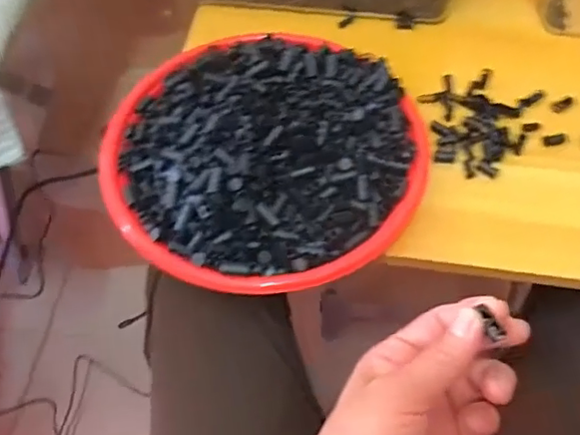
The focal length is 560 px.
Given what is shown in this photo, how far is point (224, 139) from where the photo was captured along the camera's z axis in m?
0.39

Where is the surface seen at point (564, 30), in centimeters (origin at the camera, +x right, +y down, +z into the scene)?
(25.7, -17.5, 52.2)

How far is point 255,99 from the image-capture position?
1.371ft

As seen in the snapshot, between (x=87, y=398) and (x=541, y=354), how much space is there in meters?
0.66

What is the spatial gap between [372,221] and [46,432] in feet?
2.20

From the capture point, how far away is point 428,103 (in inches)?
18.59

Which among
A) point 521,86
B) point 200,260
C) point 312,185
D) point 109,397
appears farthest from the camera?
point 109,397

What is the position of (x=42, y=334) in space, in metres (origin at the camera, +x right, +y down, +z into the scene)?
(-0.393, 0.186, 0.894)

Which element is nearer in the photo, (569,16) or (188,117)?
(188,117)

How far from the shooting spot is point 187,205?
0.38 meters

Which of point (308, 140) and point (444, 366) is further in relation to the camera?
point (308, 140)

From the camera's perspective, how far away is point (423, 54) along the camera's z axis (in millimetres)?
524

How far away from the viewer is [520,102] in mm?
470

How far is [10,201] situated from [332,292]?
516 mm

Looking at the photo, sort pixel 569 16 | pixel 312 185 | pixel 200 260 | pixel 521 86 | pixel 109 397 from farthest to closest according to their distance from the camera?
pixel 109 397 → pixel 569 16 → pixel 521 86 → pixel 312 185 → pixel 200 260

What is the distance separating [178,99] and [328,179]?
0.13 m

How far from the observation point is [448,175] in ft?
1.42

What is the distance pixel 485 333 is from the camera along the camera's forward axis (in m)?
0.27

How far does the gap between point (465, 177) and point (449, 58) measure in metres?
0.14

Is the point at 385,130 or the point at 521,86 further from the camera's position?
the point at 521,86

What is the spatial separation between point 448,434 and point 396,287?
0.57 meters

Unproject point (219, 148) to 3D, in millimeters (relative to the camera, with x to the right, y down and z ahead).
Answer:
(-49, -48, 389)

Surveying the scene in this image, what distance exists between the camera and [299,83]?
0.43 m
